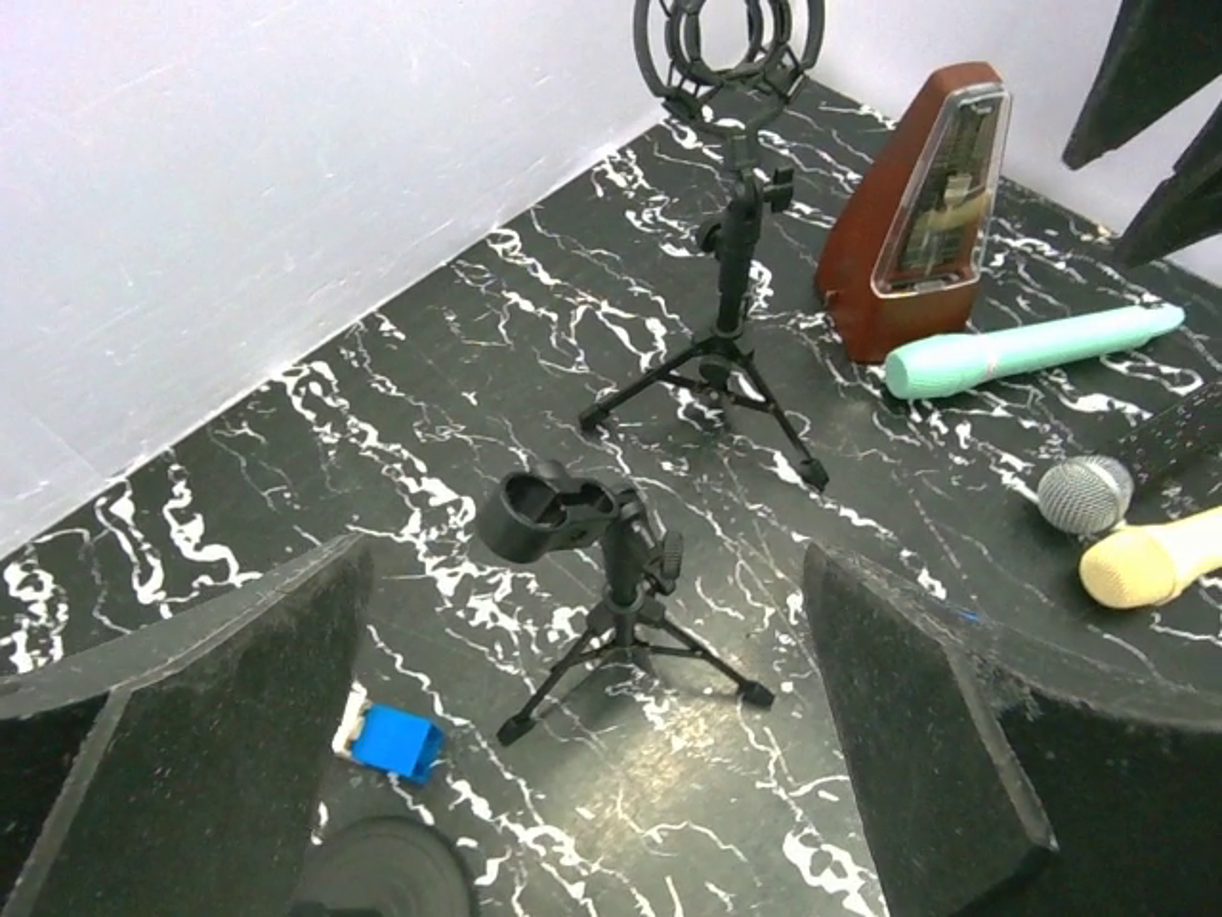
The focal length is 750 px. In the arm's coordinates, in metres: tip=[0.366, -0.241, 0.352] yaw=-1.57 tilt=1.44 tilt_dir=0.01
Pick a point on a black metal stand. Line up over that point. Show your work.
Black metal stand: pixel (728, 237)
Spot straight below the gripper: (612, 809)
Gap right in the picture ≈ 0.070 m
Gap up in the picture ≈ 0.270 m
Picture right, in the arm's axes = (cos(yaw), sin(yaw)) = (cos(-1.57), sin(-1.57)) = (0.001, -1.000)
Picture up, in the arm's axes = (-sin(yaw), cos(yaw)) = (1.000, 0.001)
Move = gap right × picture right + gap up × picture up = 0.070 × (0.001, -1.000) + 0.270 × (1.000, 0.001) = (0.270, -0.070) m
Target = tip + move = (0.366, -0.241) + (0.270, -0.070) = (0.636, -0.311) m
Length of the move = √(0.270² + (-0.070)²) = 0.279 m
Lined up already (within 0.02 m)? 0.279 ≥ 0.02, so no
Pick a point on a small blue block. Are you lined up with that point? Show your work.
Small blue block: pixel (396, 744)
Spot straight below the gripper: (612, 809)
Gap right in the picture ≈ -0.122 m
Gap up in the picture ≈ 0.030 m
Picture right, in the arm's axes = (cos(yaw), sin(yaw)) = (cos(-1.57), sin(-1.57)) = (0.001, -1.000)
Picture up, in the arm's axes = (-sin(yaw), cos(yaw)) = (1.000, 0.001)
Move = gap right × picture right + gap up × picture up = -0.122 × (0.001, -1.000) + 0.030 × (1.000, 0.001) = (0.030, 0.122) m
Target = tip + move = (0.366, -0.241) + (0.030, 0.122) = (0.396, -0.119) m
Length of the move = √(0.030² + 0.122²) = 0.126 m
Lined up (within 0.02 m)? 0.126 ≥ 0.02, so no
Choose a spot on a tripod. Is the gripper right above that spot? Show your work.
Tripod: pixel (642, 564)
Spot straight below the gripper: (612, 809)
Gap right in the picture ≈ 0.017 m
Gap up in the picture ≈ 0.083 m
Picture right, in the arm's axes = (cos(yaw), sin(yaw)) = (cos(-1.57), sin(-1.57)) = (0.001, -1.000)
Picture up, in the arm's axes = (-sin(yaw), cos(yaw)) = (1.000, 0.001)
Move = gap right × picture right + gap up × picture up = 0.017 × (0.001, -1.000) + 0.083 × (1.000, 0.001) = (0.083, -0.017) m
Target = tip + move = (0.366, -0.241) + (0.083, -0.017) = (0.449, -0.258) m
Length of the move = √(0.083² + (-0.017)²) = 0.085 m
Lined up (within 0.02 m)? 0.085 ≥ 0.02, so no
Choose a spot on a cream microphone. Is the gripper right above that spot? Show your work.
Cream microphone: pixel (1142, 564)
Spot straight below the gripper: (612, 809)
Gap right in the picture ≈ 0.321 m
Gap up in the picture ≈ 0.127 m
Picture right, in the arm's axes = (cos(yaw), sin(yaw)) = (cos(-1.57), sin(-1.57)) = (0.001, -1.000)
Picture up, in the arm's axes = (-sin(yaw), cos(yaw)) = (1.000, 0.001)
Move = gap right × picture right + gap up × picture up = 0.321 × (0.001, -1.000) + 0.127 × (1.000, 0.001) = (0.127, -0.321) m
Target = tip + move = (0.366, -0.241) + (0.127, -0.321) = (0.493, -0.562) m
Length of the move = √(0.127² + (-0.321)²) = 0.345 m
Lined up (within 0.02 m)? 0.345 ≥ 0.02, so no
